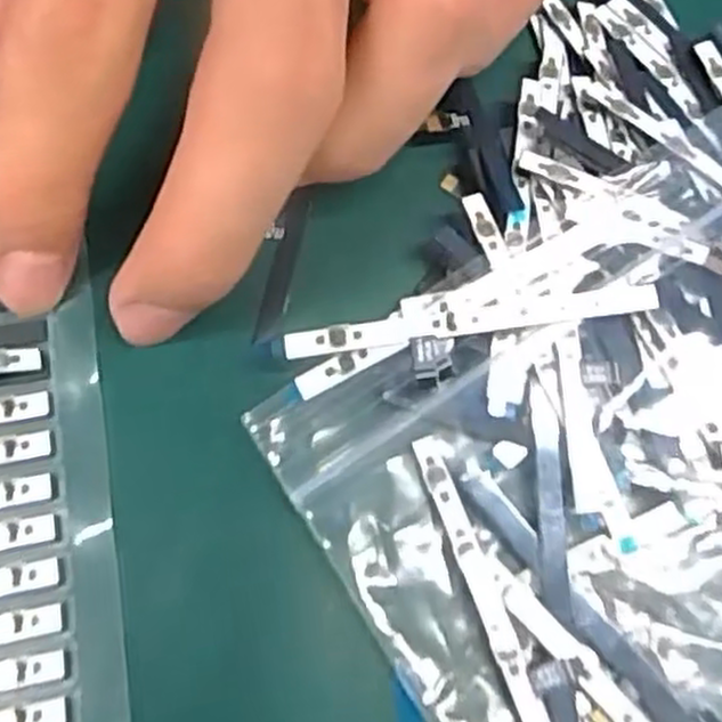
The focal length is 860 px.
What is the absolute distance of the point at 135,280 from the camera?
134 mm

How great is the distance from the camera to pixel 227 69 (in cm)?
11.2

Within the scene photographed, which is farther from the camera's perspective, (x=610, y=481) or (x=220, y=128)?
(x=610, y=481)

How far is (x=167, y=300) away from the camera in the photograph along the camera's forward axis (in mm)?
131

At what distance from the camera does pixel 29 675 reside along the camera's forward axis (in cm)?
13.1

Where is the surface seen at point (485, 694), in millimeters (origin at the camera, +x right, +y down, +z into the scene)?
(18, 48, 133)

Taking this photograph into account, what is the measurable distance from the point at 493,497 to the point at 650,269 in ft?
0.152

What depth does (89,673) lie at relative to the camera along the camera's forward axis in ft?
0.435

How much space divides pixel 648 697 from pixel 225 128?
104mm

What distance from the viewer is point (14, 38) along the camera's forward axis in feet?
0.385

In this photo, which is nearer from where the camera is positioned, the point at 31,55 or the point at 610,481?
the point at 31,55

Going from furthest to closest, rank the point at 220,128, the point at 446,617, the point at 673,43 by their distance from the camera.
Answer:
the point at 673,43 > the point at 446,617 > the point at 220,128

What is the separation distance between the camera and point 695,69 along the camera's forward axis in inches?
6.24

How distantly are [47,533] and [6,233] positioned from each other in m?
0.047

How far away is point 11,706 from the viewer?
13.0cm

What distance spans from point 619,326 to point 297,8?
74 mm

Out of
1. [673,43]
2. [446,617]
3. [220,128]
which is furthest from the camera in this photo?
[673,43]

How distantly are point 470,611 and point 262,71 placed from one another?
0.279 ft

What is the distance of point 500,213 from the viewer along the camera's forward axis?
0.148 meters

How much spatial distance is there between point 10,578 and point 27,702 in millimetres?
18

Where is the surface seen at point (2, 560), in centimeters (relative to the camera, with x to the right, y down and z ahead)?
(-5.5, 3.0, 13.5)

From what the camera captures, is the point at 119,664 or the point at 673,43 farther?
the point at 673,43

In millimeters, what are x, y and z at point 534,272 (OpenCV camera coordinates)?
(29, -15, 144)
